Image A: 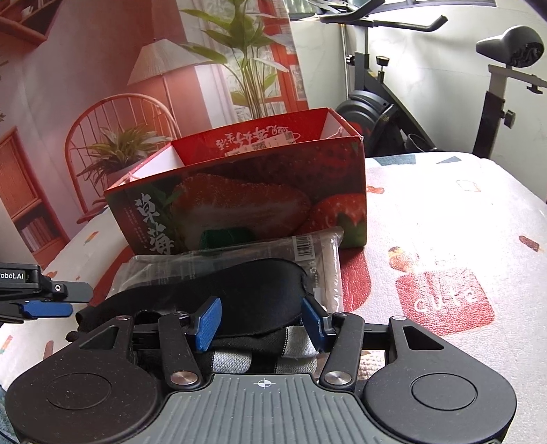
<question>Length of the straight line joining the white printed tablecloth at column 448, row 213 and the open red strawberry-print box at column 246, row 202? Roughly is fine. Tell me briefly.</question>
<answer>About 28 cm apart.</answer>
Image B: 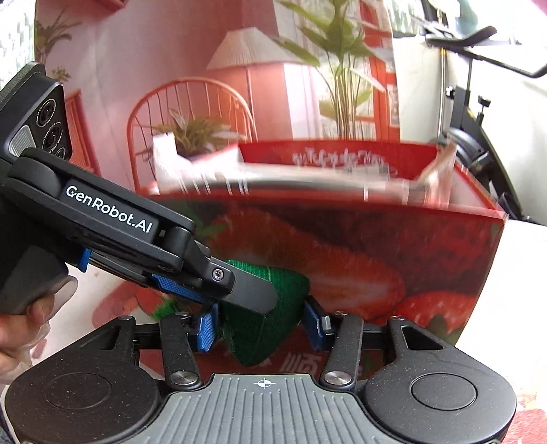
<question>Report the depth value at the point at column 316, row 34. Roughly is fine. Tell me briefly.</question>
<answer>That's 64 cm.</answer>
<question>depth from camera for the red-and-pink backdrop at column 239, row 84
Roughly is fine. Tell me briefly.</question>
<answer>I'd estimate 69 cm.</answer>
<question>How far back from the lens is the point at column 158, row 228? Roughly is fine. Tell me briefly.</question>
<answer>The camera is 9 cm from the point at column 158, row 228.</answer>
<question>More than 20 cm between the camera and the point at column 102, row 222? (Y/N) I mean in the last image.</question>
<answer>N</answer>
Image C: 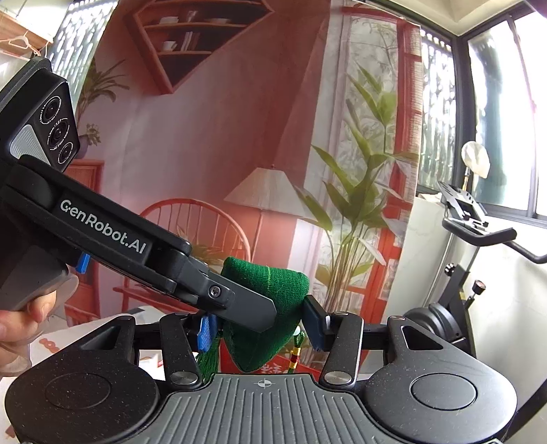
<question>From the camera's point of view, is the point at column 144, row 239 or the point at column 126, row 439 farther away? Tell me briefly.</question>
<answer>The point at column 144, row 239 is the farther one.</answer>
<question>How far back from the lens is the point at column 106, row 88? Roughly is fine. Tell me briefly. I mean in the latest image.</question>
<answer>Looks like 69 cm.</answer>
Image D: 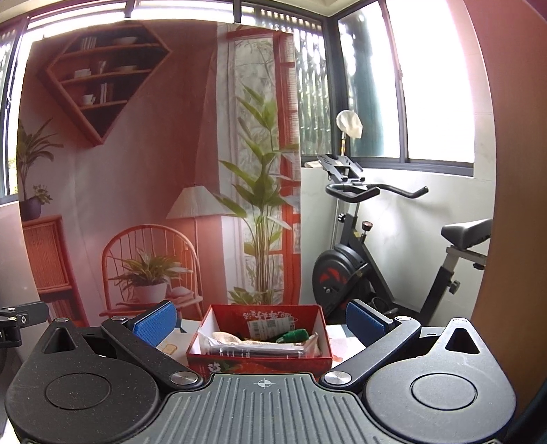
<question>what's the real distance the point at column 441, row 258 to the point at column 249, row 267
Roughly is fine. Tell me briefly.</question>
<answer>It comes to 94 cm.</answer>
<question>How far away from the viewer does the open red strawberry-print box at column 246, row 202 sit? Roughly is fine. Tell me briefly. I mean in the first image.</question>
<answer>About 27 cm.</answer>
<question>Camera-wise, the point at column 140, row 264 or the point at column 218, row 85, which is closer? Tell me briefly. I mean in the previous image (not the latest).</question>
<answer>The point at column 140, row 264, it seems.</answer>
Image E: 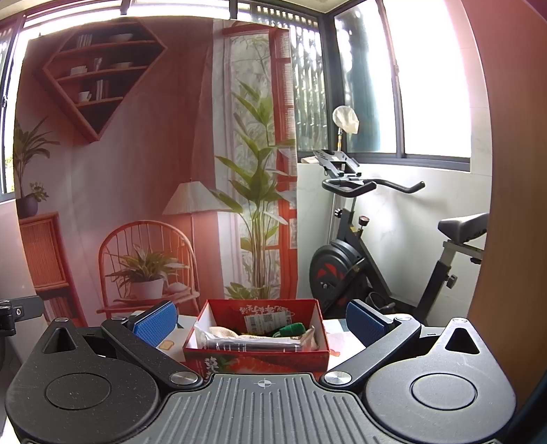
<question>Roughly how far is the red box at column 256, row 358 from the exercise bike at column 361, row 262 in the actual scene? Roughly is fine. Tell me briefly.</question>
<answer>It comes to 89 cm.</answer>
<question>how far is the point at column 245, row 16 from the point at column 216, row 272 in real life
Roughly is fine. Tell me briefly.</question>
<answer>180 cm</answer>
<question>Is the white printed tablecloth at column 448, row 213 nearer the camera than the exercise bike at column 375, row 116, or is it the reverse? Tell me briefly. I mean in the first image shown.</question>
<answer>That would be the white printed tablecloth.</answer>
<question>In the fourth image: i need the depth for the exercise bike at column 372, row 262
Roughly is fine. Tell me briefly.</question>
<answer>120 cm from the camera.</answer>
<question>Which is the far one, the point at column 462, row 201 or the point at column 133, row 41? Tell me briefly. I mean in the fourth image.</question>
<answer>The point at column 462, row 201 is further.</answer>
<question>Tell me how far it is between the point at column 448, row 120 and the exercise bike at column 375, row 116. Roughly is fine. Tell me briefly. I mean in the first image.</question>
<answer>Around 35 cm, point to point.</answer>
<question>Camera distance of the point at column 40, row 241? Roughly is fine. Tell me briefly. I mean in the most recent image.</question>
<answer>Depth: 71 cm.</answer>
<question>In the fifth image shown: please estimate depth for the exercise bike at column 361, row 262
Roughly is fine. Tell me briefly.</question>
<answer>It's roughly 122 cm from the lens.</answer>
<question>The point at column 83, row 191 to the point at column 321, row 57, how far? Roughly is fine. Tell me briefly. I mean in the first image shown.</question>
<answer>Roughly 129 cm in a straight line.</answer>
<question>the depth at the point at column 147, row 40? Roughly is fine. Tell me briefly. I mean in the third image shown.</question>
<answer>Somewhere near 68 cm.</answer>
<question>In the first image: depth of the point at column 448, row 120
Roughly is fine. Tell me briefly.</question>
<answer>Roughly 89 cm.</answer>
